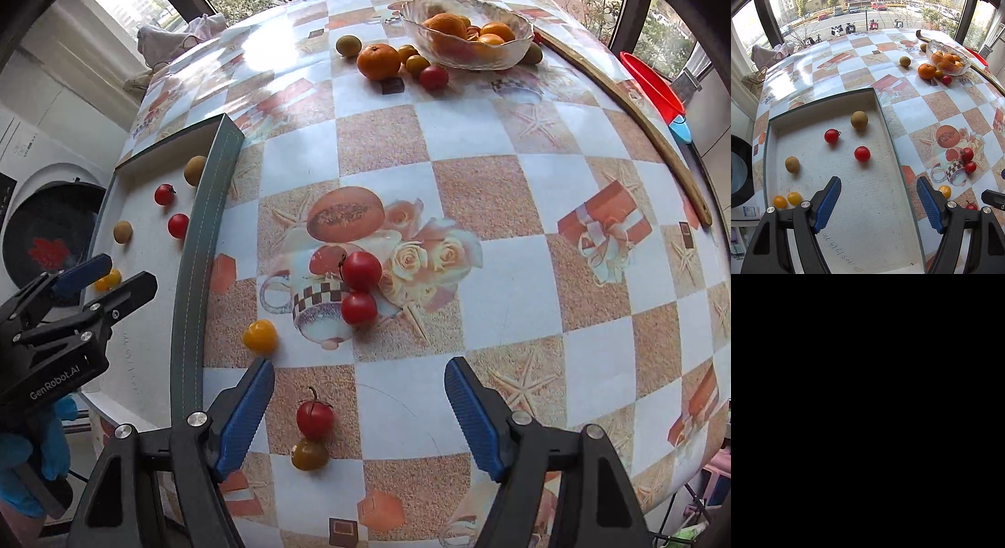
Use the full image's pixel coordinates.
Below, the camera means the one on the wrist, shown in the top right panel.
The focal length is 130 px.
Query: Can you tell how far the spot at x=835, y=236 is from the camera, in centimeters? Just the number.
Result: 13.9
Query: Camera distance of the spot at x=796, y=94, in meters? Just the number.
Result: 0.263
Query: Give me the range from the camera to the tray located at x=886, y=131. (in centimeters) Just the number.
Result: 18.4
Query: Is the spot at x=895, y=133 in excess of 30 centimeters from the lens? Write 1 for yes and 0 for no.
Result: 0
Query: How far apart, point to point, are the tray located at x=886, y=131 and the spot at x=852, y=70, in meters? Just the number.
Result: 0.187
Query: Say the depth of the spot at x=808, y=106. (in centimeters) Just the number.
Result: 20.3
